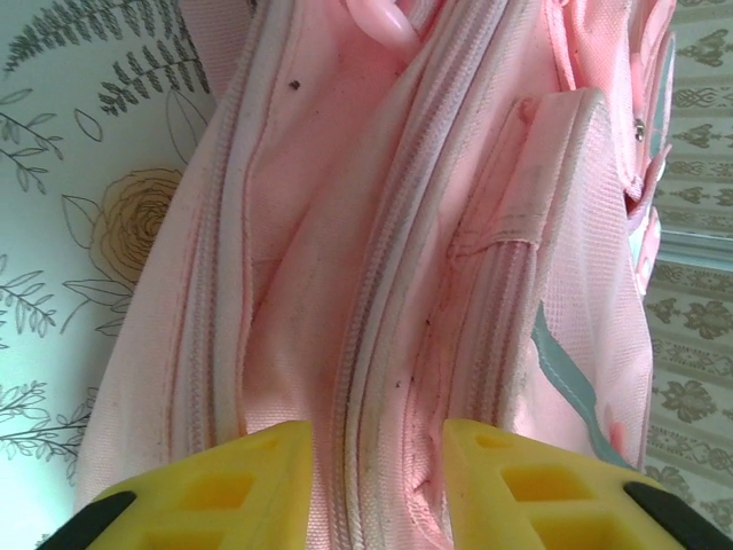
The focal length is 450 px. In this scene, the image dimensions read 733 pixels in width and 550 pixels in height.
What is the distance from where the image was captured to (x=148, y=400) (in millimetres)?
106

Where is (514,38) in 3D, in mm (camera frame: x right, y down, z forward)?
(37, -62, 115)

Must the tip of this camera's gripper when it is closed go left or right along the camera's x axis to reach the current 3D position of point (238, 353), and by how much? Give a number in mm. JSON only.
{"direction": "left", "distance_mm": 30}

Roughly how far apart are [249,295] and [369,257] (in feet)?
0.09

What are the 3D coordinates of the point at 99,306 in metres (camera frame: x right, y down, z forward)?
(-0.083, 0.009, 0.136)

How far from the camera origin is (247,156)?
9.9cm

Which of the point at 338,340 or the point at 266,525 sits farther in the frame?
the point at 338,340

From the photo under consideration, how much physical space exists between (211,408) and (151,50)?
107 millimetres

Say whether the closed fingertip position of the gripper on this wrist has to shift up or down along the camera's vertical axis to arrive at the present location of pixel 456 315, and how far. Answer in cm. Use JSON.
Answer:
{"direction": "up", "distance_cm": 2.5}

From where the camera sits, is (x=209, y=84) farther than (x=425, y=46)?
Yes

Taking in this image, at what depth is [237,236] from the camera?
9.7 centimetres

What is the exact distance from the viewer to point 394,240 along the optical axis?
10.4cm

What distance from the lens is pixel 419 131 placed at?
0.11 m

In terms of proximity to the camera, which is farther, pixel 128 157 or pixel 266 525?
pixel 128 157

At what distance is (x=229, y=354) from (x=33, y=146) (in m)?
0.08

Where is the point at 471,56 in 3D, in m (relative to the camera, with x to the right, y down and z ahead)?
(0.025, -0.054, 0.109)

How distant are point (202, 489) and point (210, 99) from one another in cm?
12.6

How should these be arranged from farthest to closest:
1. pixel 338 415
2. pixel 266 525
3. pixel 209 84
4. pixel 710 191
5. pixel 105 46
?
pixel 710 191, pixel 209 84, pixel 105 46, pixel 338 415, pixel 266 525

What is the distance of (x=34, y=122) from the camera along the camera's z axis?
114mm

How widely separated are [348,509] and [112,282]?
0.10m

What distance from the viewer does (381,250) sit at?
0.10 meters

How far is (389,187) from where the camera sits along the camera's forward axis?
106 millimetres

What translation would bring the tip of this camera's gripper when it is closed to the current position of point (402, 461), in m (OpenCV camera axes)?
(0.006, 0.009, 0.010)

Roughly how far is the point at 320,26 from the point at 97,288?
100 millimetres

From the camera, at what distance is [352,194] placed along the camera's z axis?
0.11 metres

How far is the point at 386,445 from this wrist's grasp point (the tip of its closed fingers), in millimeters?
9

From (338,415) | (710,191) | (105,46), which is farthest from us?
(710,191)
